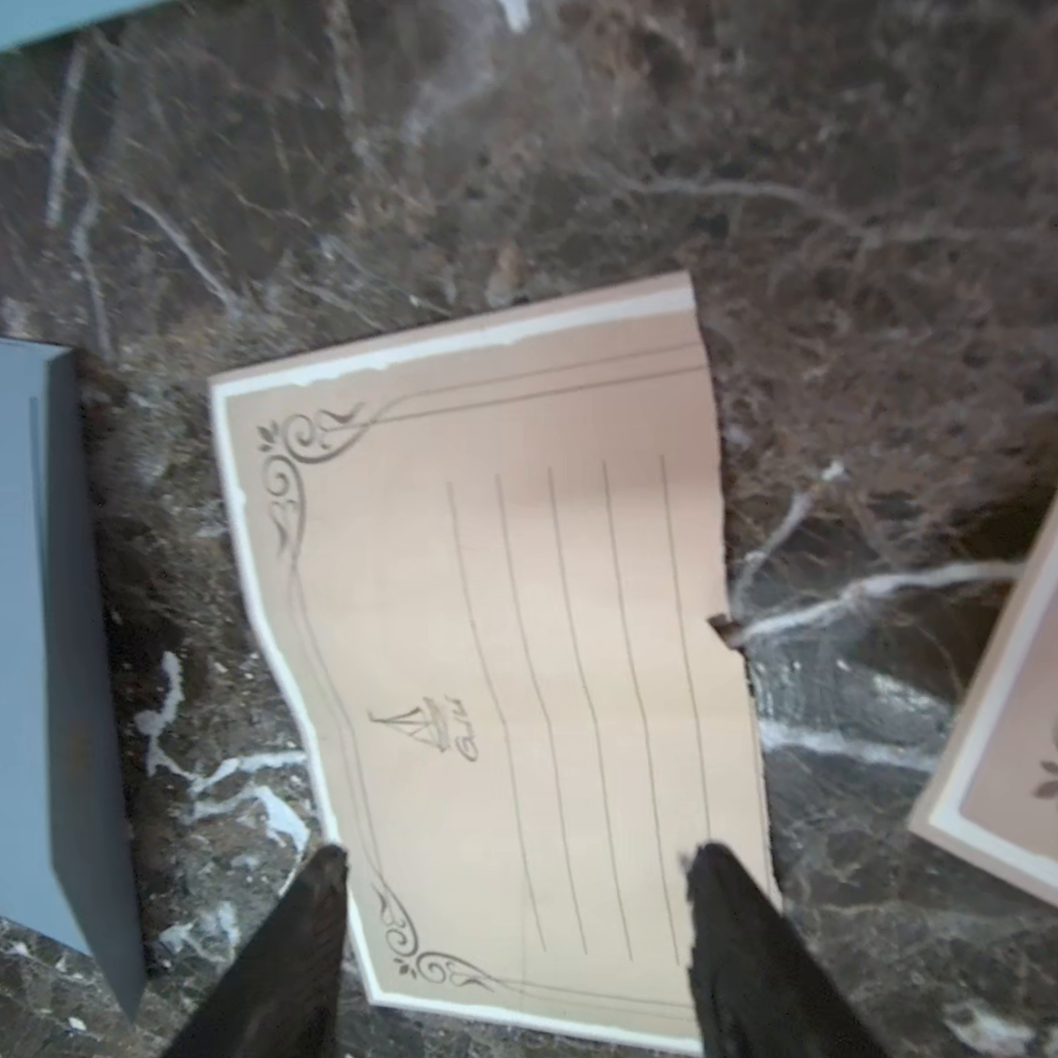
In real life, the tan lined letter paper located at (500,654) is about 18.5 cm long.
The distance between the lens and the tan lined letter paper located at (500,654) is 16.3 cm.
